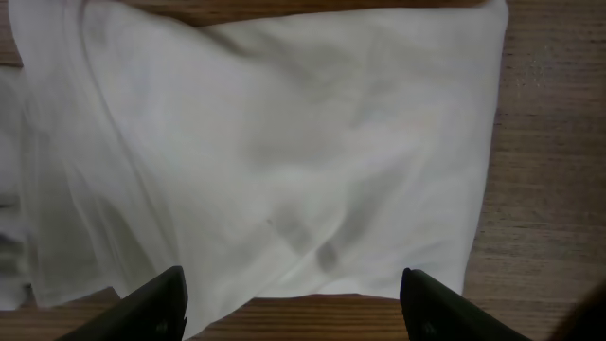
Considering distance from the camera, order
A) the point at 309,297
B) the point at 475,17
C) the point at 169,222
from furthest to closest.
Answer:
1. the point at 309,297
2. the point at 169,222
3. the point at 475,17

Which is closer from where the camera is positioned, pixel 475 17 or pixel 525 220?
pixel 475 17

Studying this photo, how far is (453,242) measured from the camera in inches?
6.95

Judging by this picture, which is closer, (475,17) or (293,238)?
(475,17)

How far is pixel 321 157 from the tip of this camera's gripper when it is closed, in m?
0.078

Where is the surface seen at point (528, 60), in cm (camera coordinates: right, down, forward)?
(10.8, -5.1, 14.3)

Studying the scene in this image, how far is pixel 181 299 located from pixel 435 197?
13.5cm

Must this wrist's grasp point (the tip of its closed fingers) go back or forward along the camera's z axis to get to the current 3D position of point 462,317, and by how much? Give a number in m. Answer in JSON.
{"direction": "back", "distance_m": 0.032}

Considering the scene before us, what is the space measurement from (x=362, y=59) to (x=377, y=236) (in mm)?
96

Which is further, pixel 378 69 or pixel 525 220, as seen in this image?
pixel 525 220

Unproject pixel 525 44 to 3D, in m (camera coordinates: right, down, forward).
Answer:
(0.104, -0.058, 0.141)

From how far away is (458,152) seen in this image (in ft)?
0.523

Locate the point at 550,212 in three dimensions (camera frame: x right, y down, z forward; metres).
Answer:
(0.142, 0.024, 0.172)

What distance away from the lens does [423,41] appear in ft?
0.461

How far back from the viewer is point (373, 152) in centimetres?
15.9

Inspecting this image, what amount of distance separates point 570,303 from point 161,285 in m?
0.248

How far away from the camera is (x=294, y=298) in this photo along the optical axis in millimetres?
195

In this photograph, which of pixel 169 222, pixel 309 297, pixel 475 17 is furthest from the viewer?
pixel 309 297

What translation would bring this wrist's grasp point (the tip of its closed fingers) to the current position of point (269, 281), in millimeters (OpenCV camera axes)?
(-18, 33, 91)

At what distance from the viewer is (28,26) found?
0.454 feet

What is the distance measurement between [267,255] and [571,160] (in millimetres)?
173

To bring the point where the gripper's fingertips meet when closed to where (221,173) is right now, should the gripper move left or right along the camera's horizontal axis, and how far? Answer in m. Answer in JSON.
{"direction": "left", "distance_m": 0.042}

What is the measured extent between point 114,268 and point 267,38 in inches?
6.16

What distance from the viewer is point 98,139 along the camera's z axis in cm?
15.6

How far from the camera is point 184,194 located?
16.7 cm

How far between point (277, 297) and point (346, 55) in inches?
5.85

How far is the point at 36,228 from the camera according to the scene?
17.1 centimetres
